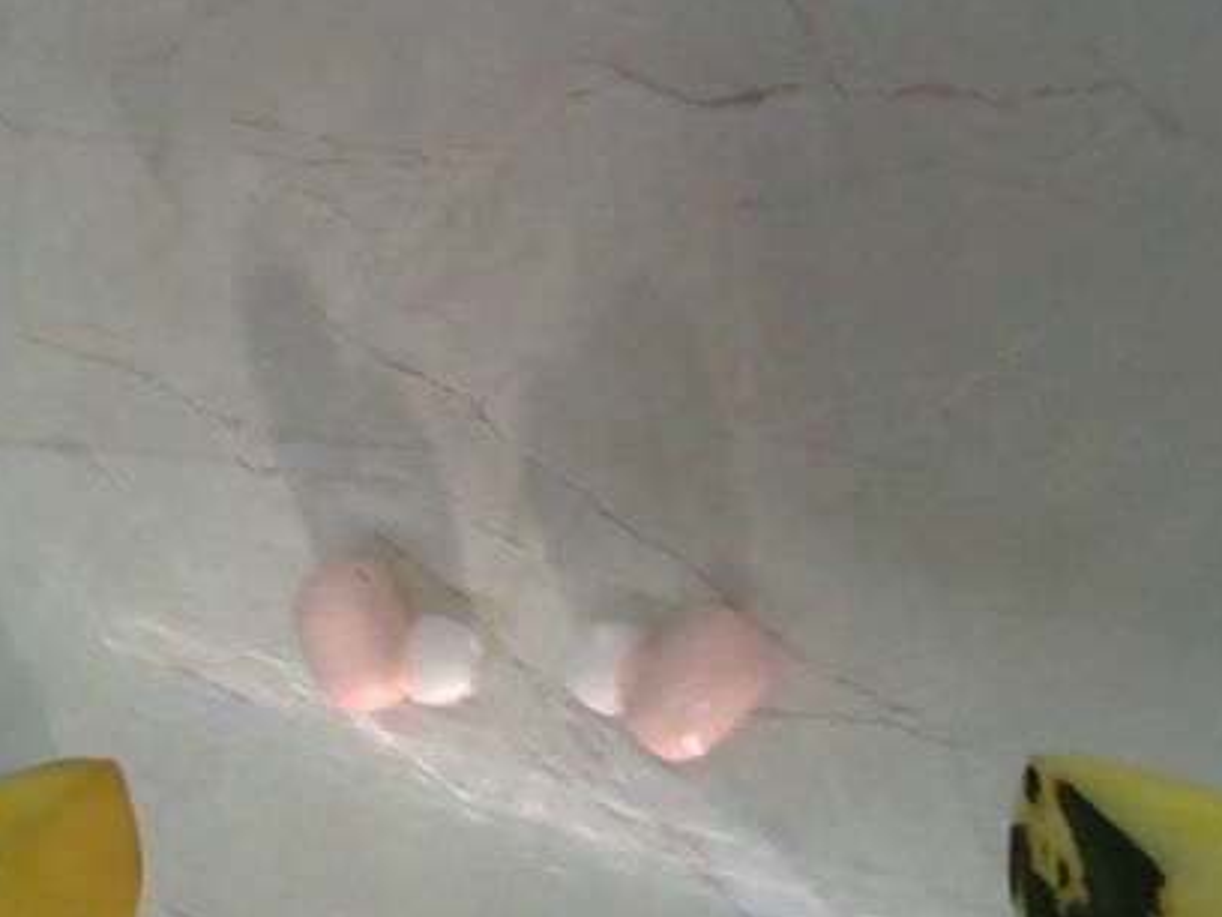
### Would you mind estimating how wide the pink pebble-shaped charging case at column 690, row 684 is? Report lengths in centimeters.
Around 2.2 cm across.

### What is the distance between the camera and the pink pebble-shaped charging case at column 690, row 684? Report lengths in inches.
The pink pebble-shaped charging case at column 690, row 684 sits about 6.0 in away.

